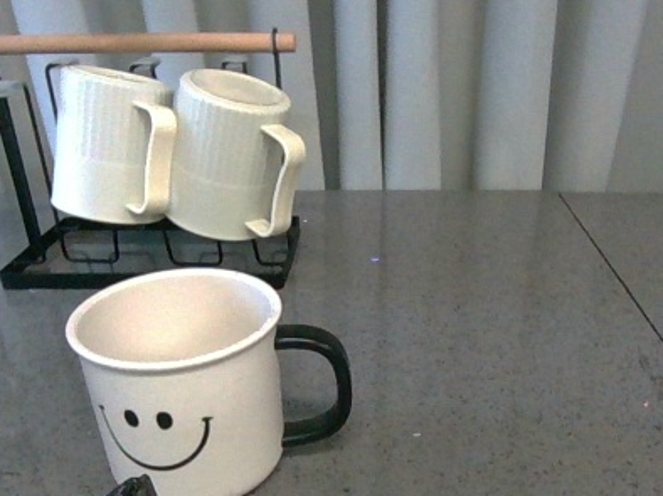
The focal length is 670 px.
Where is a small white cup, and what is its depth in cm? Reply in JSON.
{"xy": [115, 116], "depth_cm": 44.6}
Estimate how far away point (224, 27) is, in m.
0.68
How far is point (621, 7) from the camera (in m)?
0.64
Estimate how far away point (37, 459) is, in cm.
34.4
